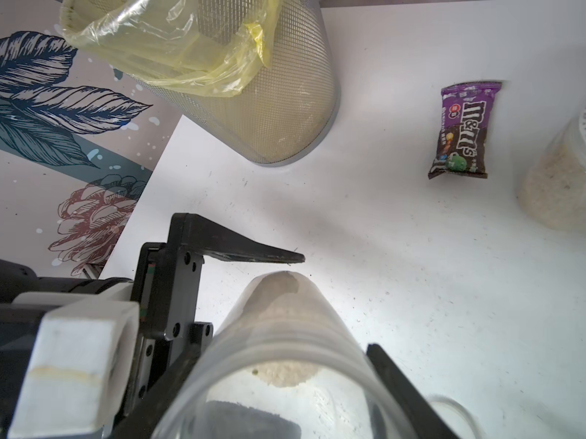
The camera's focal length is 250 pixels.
Operator: Need to know how much deeper the surface at (181,88) is than the surface at (108,29).
Robot: Looks like 6.6 cm.
Operator: What's nearer the camera in this picture, the surface at (362,102) or the surface at (468,364)?
Robot: That would be the surface at (468,364).
Operator: Need depth of the surface at (457,398) from the camera.
Robot: Approximately 26.4 cm.
Operator: Need depth of the surface at (415,88) from the camera.
Robot: 36.6 cm or so.
Operator: From the camera, how far is the surface at (444,141)?
Robot: 32.1 cm from the camera.
